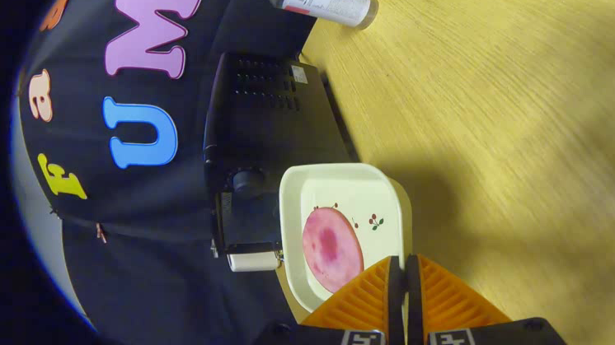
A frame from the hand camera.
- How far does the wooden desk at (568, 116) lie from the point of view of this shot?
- Estimated at 4.3 in.
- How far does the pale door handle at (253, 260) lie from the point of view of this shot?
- Estimated at 29.8 in.
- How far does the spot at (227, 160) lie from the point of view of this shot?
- Estimated at 10.8 in.
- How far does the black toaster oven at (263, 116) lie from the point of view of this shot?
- Estimated at 12.7 in.
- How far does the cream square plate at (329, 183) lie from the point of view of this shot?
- Estimated at 8.6 in.
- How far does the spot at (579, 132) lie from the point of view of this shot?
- Estimated at 4.0 in.
